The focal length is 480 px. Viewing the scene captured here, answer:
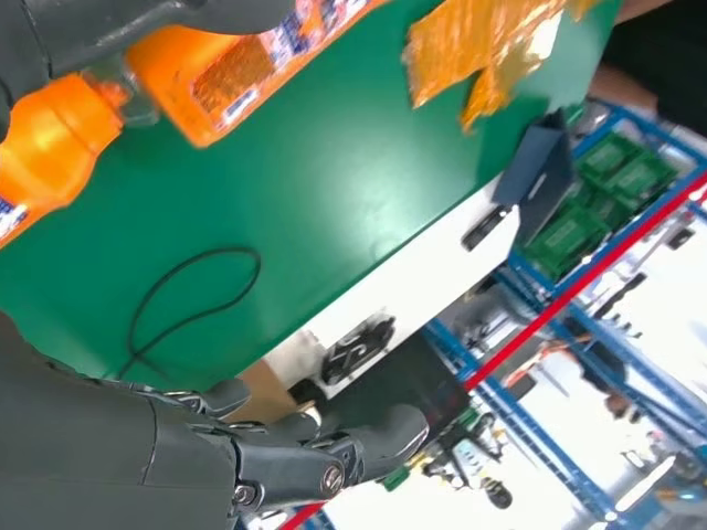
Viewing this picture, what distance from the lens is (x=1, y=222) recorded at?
0.285m

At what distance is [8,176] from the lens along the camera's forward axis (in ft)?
0.882

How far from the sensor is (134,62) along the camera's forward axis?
0.296 m

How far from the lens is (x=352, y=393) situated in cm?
149.5

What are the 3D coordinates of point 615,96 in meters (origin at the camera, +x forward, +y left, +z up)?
(1.113, -0.589, 0.380)

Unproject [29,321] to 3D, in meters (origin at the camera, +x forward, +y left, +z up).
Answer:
(0.387, 0.279, -0.049)

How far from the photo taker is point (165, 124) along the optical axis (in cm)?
36.1

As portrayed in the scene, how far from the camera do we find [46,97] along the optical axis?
27.1 cm

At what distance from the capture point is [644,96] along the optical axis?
106.4 centimetres

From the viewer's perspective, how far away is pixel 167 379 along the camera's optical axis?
22.01 inches

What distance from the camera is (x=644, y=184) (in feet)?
7.854
